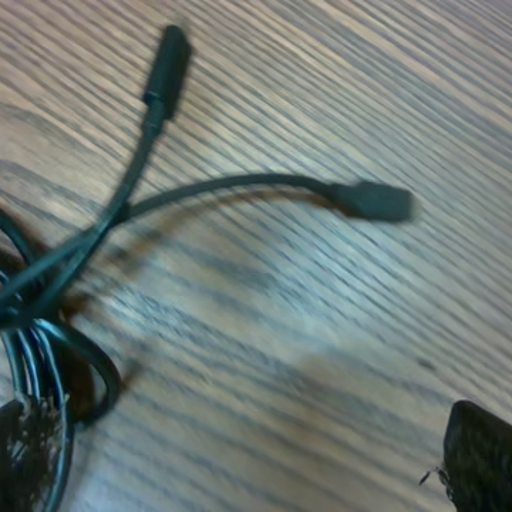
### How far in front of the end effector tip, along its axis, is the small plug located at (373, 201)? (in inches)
3.6 in

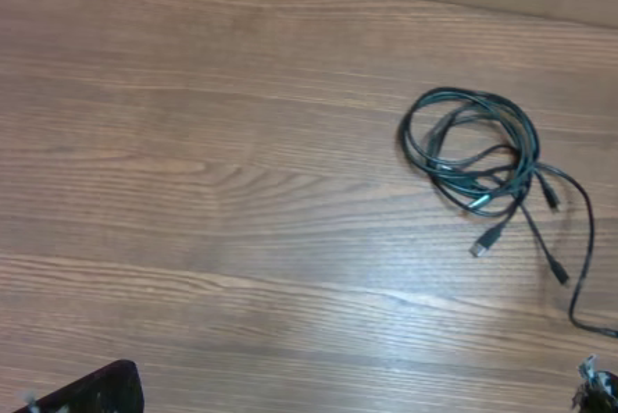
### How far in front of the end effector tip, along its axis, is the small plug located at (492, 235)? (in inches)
15.4 in

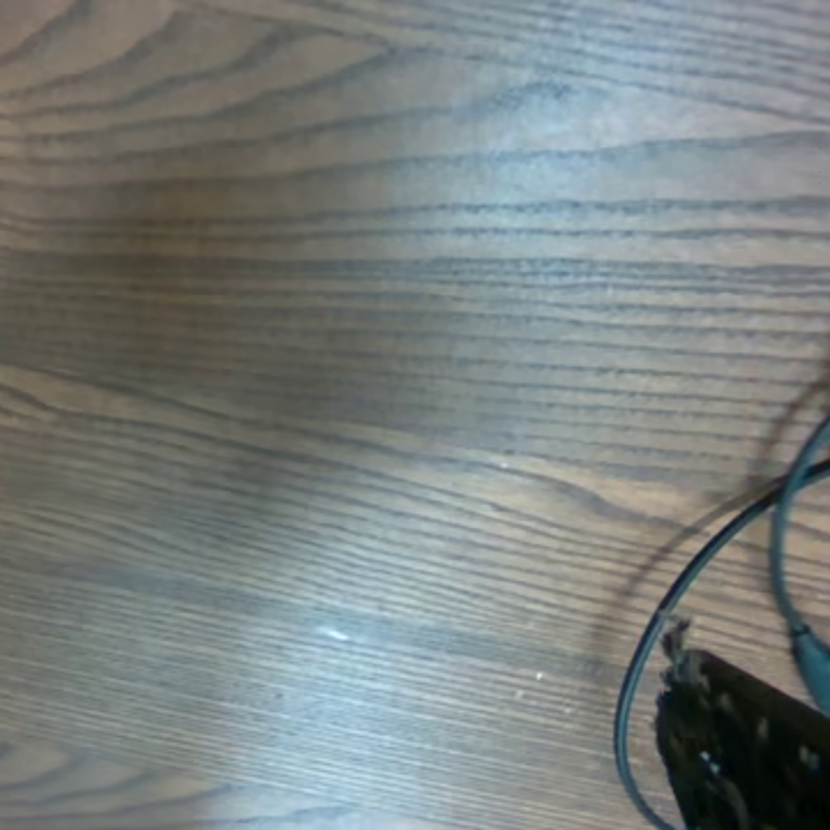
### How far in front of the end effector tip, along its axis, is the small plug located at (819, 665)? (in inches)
5.4 in

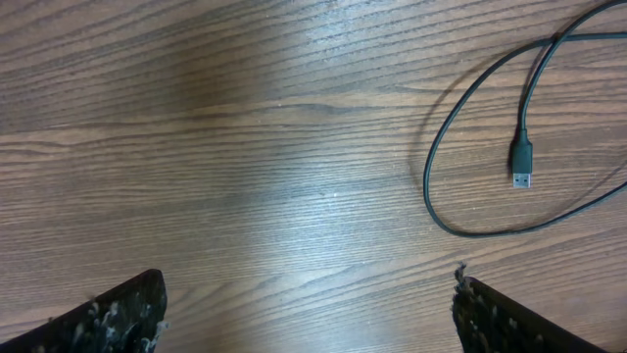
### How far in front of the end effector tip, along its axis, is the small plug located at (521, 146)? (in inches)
6.7 in

